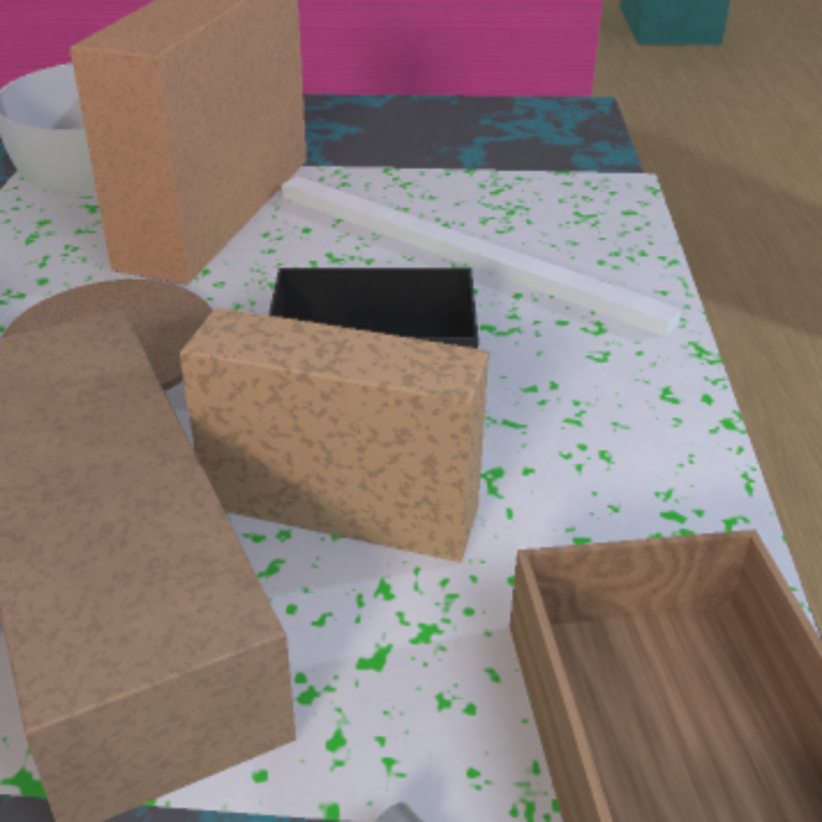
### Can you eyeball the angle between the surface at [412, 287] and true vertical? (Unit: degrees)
0°

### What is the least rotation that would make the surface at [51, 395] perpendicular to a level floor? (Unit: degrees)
90°

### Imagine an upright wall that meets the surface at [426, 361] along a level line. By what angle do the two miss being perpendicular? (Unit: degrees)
0°

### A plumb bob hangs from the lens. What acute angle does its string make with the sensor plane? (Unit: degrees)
39°

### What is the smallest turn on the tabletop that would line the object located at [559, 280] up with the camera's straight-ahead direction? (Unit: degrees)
54°

